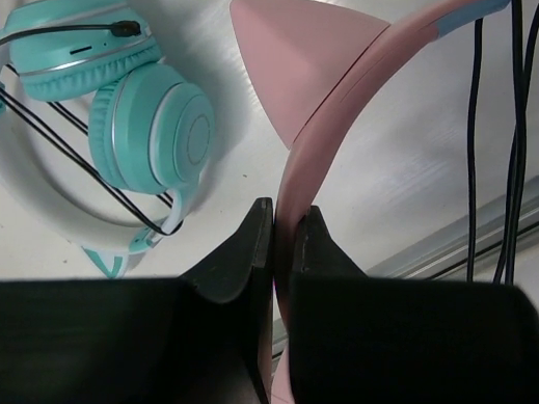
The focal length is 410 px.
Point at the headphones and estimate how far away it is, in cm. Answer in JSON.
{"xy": [72, 46], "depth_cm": 21.6}
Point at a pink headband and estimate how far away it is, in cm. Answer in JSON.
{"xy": [319, 59], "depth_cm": 11.8}
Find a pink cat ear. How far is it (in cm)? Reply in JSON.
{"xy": [300, 46], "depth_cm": 12.0}
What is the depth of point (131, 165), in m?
0.239
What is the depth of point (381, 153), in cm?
28.6
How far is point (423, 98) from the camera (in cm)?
26.5
